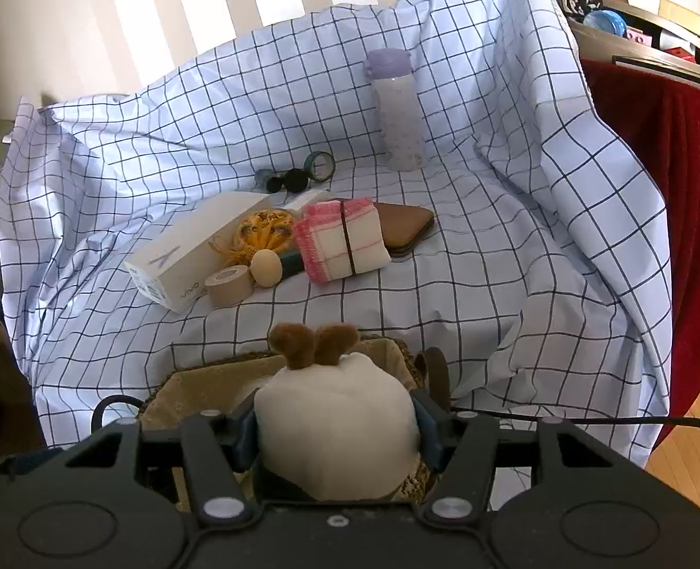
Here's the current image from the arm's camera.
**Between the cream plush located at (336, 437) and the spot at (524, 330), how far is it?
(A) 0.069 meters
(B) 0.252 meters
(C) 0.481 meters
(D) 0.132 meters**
B

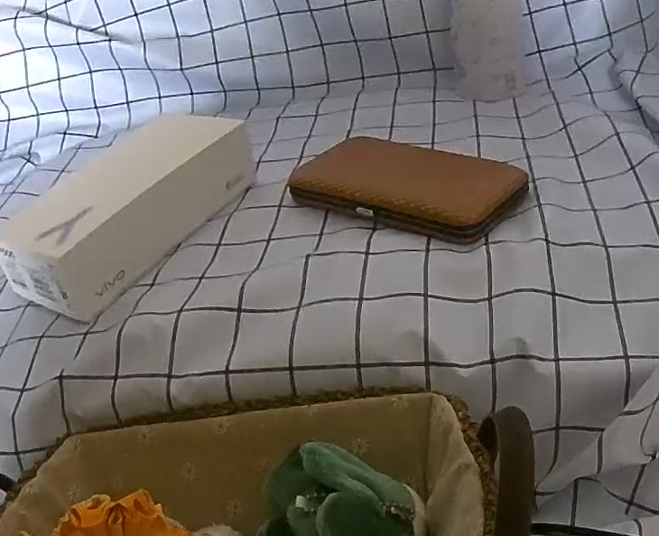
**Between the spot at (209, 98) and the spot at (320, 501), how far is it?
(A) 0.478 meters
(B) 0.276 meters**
A

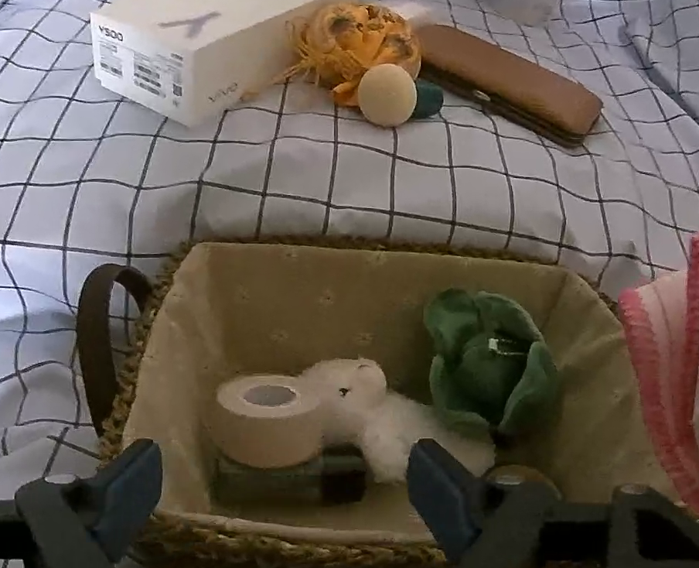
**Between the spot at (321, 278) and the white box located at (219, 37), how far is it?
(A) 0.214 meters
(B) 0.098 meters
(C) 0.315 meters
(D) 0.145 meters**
D

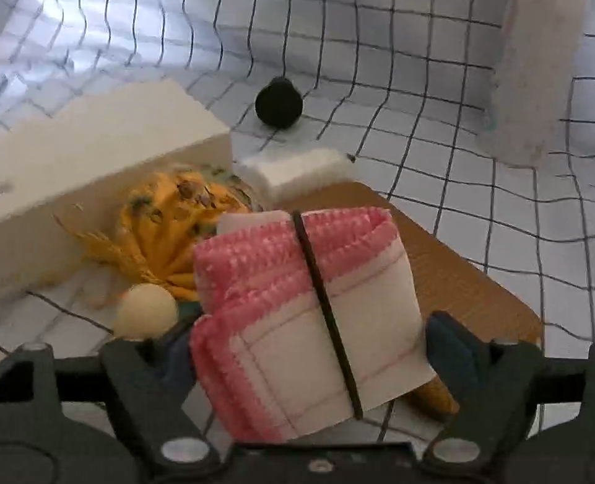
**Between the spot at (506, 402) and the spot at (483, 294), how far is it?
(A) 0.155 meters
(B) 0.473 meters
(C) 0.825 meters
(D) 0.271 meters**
A

